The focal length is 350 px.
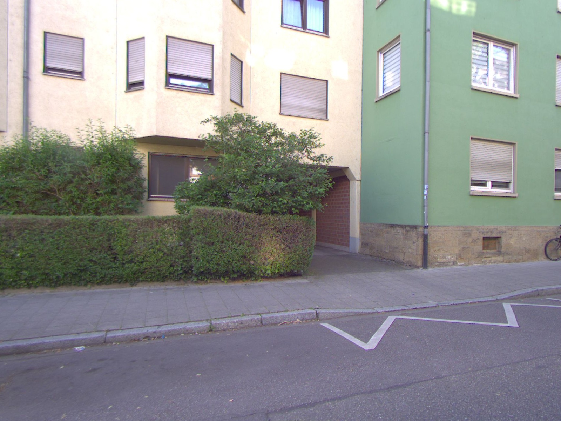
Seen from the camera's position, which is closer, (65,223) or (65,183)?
(65,223)

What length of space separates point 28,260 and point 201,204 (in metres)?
3.17

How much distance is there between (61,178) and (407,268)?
26.7ft

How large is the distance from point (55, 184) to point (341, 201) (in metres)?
8.85

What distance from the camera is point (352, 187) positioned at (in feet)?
39.6

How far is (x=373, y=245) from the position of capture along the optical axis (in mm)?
11086

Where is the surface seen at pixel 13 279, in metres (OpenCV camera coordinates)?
(-4.58, 1.13, 6.17)

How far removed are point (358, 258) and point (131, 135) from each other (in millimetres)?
7108

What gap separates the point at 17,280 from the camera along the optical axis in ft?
20.4

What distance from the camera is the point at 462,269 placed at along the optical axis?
8818 millimetres

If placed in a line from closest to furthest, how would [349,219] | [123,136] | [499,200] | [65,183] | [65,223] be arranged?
[65,223]
[65,183]
[123,136]
[499,200]
[349,219]

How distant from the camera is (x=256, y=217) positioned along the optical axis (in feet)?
23.7

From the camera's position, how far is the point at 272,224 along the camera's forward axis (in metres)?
7.40

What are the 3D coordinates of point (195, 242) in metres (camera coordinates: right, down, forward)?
(-1.67, 0.60, 6.89)

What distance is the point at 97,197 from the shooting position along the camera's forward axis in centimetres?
752

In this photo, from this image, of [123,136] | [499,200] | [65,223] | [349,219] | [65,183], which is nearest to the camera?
[65,223]

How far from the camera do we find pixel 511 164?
10.5 metres

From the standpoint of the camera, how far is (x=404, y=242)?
965 cm

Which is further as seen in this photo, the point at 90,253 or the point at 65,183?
the point at 65,183

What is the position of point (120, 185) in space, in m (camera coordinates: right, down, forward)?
(-3.46, -0.52, 7.69)

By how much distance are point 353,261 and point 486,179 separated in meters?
4.85

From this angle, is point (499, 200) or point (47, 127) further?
point (499, 200)

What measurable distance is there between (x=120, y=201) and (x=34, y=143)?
210cm
